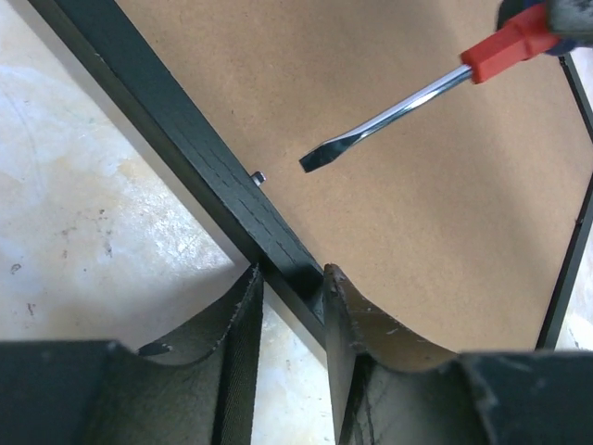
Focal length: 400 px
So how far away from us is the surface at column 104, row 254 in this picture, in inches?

Depth: 4.8 inches.

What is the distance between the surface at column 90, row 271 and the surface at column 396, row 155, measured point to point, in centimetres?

Straight line: 14.4 centimetres.

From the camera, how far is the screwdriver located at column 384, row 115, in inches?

Close to 4.9 inches.

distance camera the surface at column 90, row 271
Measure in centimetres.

I'd estimate 12.0 centimetres.

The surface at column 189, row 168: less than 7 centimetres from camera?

no

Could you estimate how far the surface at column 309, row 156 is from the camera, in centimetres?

Estimated at 12.9 centimetres.

